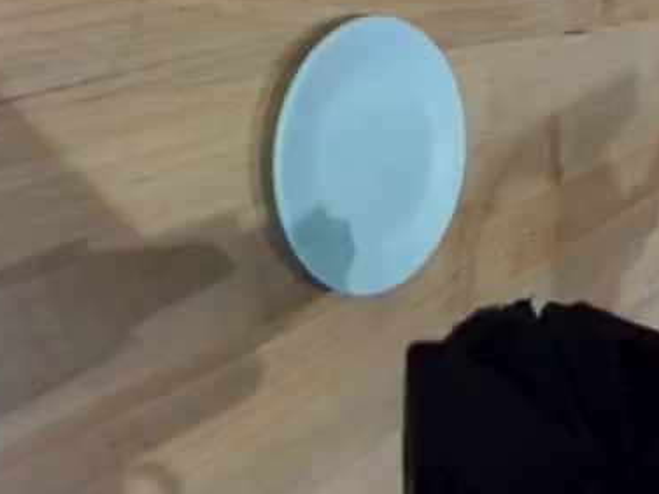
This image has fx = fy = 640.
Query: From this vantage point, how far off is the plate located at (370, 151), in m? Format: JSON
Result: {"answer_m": 0.269}
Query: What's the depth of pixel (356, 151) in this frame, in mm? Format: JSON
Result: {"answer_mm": 264}
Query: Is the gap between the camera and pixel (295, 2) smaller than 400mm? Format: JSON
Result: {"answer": true}
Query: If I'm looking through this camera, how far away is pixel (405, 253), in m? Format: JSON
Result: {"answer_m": 0.293}
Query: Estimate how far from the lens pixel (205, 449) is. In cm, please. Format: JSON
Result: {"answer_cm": 24.4}
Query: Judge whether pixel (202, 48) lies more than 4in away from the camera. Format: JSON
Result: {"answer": true}
